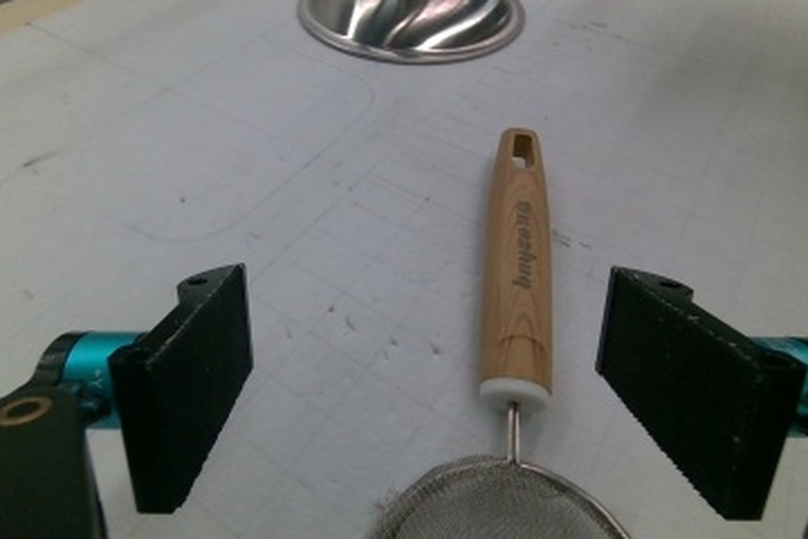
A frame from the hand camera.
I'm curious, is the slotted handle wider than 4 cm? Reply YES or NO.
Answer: NO
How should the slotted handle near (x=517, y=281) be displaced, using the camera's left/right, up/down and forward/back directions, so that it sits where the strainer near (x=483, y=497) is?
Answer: 1.8 cm to the left, then 5.6 cm down, then 3.0 cm back
